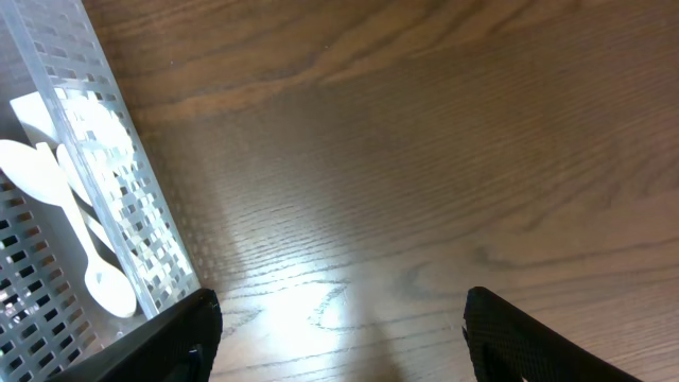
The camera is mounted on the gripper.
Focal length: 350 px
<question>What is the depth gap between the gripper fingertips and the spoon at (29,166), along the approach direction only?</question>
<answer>About 17.9 cm</answer>
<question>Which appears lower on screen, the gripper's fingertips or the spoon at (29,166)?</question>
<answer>The gripper's fingertips</answer>
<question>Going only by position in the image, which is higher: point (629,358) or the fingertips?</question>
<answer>The fingertips</answer>
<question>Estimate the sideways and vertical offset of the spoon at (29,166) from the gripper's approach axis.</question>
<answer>Left by 24.4 cm, then down by 2.4 cm</answer>
